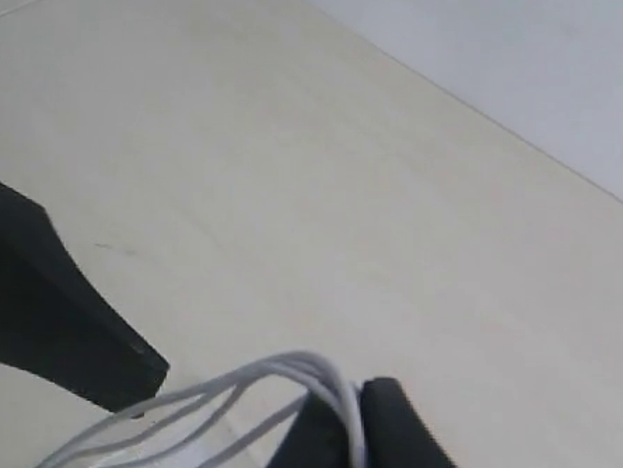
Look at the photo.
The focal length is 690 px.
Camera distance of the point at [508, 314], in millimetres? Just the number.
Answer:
522
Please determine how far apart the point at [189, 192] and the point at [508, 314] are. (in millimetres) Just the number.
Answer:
285
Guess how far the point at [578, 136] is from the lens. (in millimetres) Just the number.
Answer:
583
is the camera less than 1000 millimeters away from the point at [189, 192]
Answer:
yes
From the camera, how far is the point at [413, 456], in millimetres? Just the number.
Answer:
89
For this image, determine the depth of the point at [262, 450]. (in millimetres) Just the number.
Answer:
456
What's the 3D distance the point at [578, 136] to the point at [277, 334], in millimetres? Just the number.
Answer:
307
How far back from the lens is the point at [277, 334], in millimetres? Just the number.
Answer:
511
